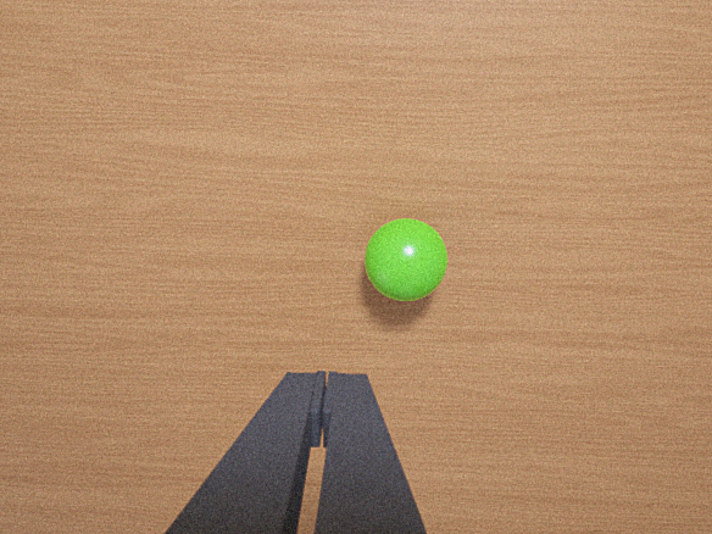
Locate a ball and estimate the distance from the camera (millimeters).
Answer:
(406, 260), 234 millimeters

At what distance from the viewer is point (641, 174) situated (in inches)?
10.03

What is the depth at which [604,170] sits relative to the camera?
255 mm

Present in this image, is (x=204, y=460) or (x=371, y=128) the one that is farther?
(x=204, y=460)

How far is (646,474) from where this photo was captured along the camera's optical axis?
31.5 cm

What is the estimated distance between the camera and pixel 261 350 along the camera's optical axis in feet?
0.974

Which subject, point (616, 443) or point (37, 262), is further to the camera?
point (616, 443)

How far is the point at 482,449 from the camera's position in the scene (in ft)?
1.028

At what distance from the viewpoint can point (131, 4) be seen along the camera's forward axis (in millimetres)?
239

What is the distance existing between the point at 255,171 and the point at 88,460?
0.696 feet

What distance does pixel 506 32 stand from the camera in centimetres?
23.6

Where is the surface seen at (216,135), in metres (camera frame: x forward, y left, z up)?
(0.257, 0.068, 0.064)

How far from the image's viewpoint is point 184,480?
1.085 feet

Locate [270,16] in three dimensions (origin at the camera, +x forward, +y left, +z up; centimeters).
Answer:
(23.8, 3.9, 11.3)

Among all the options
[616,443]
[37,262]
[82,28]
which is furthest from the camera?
[616,443]

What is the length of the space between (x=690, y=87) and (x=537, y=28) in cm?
7.7

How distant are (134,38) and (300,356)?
0.586 feet

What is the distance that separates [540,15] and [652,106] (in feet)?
0.224
